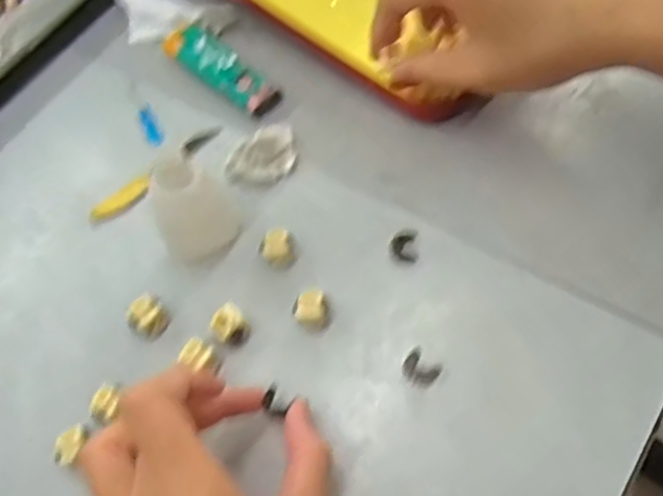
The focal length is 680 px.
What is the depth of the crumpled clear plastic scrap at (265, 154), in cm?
35.4
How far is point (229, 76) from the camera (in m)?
0.382
